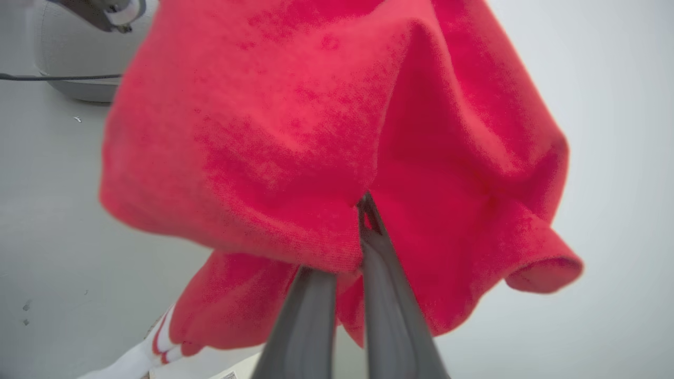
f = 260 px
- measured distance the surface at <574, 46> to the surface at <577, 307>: 16.1in
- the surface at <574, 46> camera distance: 15.1in
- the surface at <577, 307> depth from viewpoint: 15.4in
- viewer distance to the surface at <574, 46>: 15.1in
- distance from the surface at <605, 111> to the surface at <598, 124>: 0.8in
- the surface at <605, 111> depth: 14.3in
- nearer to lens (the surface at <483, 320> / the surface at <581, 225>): the surface at <581, 225>
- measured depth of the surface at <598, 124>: 14.6in
